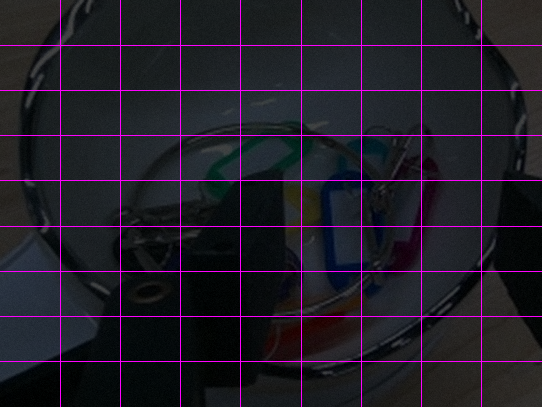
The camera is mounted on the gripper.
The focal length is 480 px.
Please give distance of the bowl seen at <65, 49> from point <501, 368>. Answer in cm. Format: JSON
{"result_cm": 17.5}

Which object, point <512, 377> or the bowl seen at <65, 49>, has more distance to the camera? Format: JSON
{"result": "point <512, 377>"}

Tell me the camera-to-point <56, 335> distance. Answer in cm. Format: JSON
{"result_cm": 17.7}

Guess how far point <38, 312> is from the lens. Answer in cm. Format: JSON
{"result_cm": 18.1}

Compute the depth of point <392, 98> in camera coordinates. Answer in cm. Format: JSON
{"result_cm": 17.7}

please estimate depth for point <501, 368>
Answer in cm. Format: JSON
{"result_cm": 17.3}

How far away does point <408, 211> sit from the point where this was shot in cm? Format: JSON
{"result_cm": 16.7}

